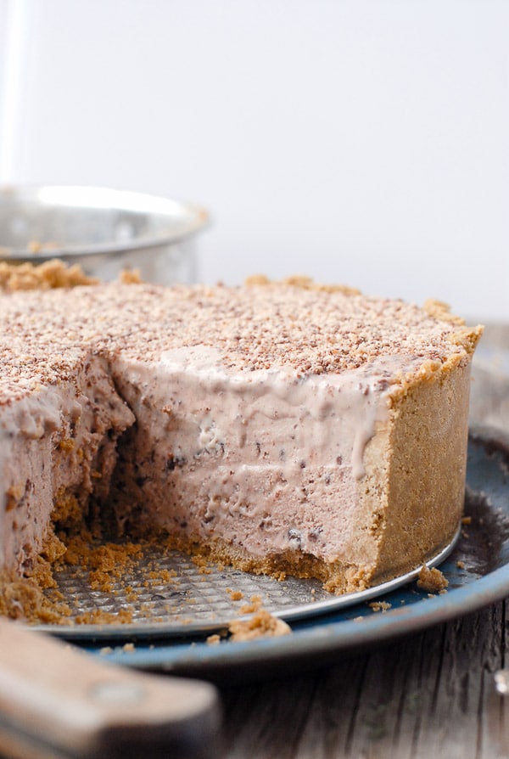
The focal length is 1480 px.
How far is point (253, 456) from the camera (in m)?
0.572
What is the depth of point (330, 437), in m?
0.549
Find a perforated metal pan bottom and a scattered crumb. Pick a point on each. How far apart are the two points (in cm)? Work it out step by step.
Perforated metal pan bottom: at (198, 598), depth ≈ 54.5 cm
Scattered crumb: at (258, 627), depth ≈ 49.1 cm
Gap across the image ≈ 2.2 cm
Depth gap = 54.5 - 49.1 = 5.4 cm
Total distance = √(gap across the image² + depth gap²) = √(2.2² + 5.4²) = 5.8 cm
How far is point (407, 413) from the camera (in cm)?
54.2
